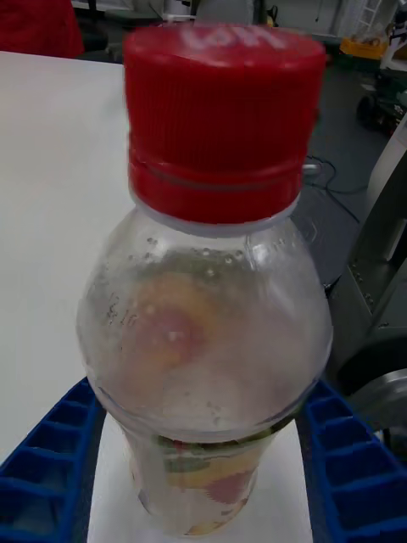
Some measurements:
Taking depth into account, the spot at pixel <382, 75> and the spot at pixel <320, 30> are 99 centimeters apart.
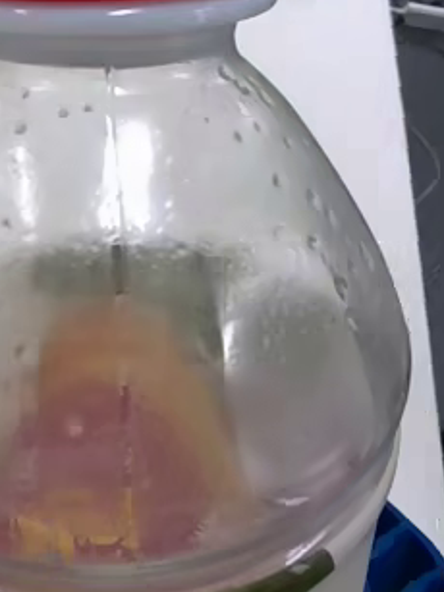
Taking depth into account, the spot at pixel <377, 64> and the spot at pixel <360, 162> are 10 centimeters apart.
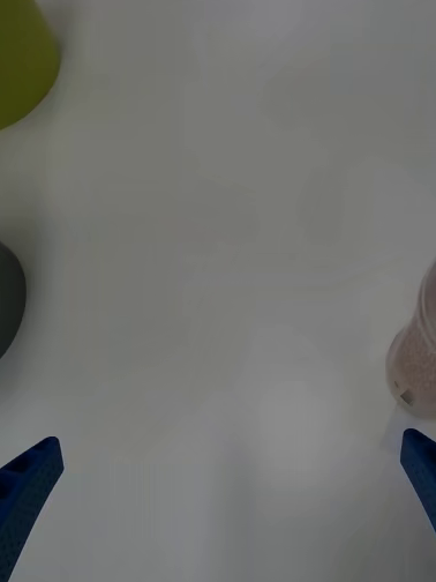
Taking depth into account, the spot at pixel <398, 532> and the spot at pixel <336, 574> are 5 centimeters apart.
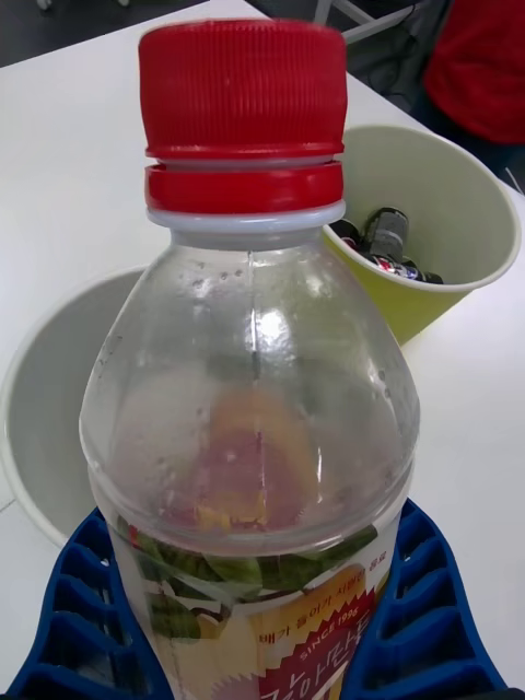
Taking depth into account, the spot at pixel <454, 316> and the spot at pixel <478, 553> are 31 centimeters apart.
